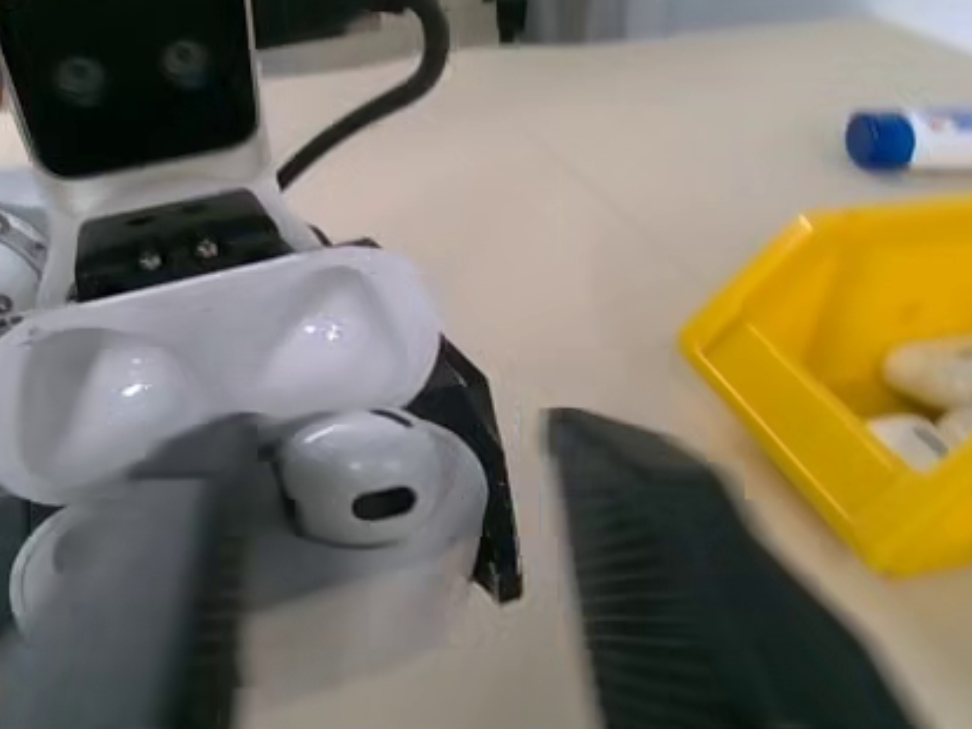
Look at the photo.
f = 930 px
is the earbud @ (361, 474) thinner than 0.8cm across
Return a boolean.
false
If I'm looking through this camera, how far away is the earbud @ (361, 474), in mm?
112
